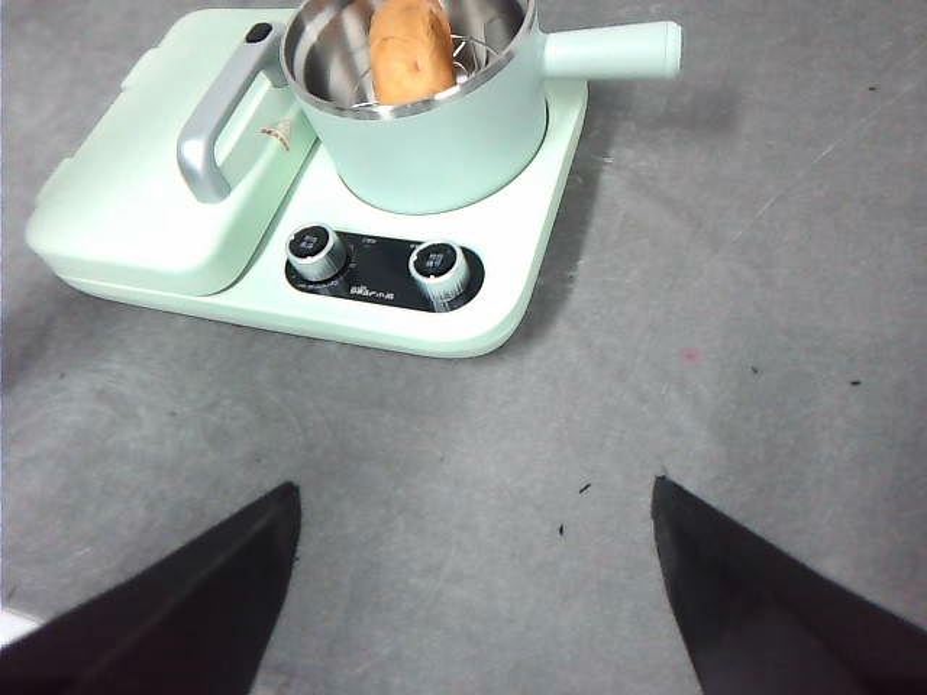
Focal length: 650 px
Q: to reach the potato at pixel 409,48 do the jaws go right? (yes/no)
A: no
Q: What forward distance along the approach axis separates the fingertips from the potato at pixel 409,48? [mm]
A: 318 mm
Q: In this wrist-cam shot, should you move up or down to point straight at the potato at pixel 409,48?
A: up
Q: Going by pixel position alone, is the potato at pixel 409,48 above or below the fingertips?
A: above
